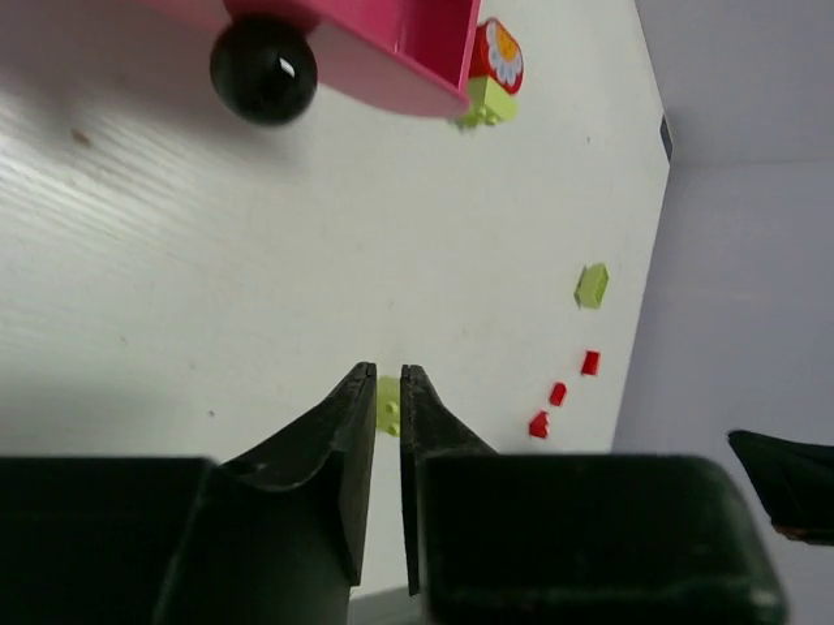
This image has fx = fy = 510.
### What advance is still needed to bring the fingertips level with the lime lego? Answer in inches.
3.5

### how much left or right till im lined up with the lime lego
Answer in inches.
left: 0.3

